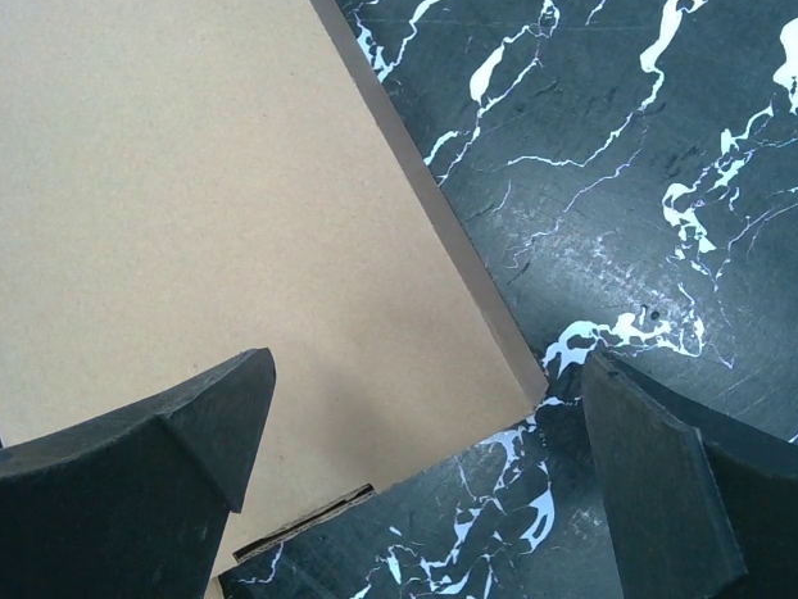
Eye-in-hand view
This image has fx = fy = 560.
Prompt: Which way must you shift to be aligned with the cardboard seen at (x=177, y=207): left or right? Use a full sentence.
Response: With the gripper as reference, the cardboard sits to the left.

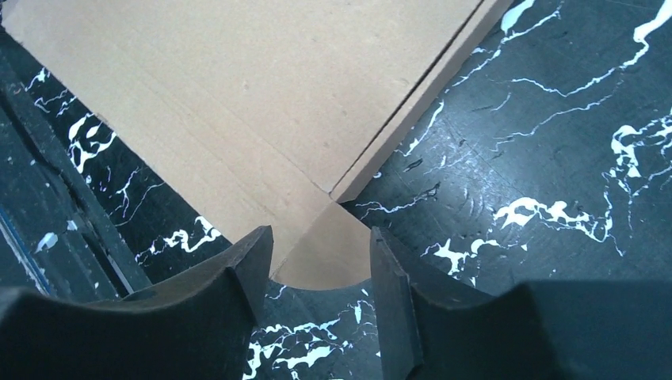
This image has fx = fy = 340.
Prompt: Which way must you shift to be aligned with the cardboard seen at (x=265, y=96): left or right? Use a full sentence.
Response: With the gripper as reference, the cardboard seen at (x=265, y=96) sits to the left.

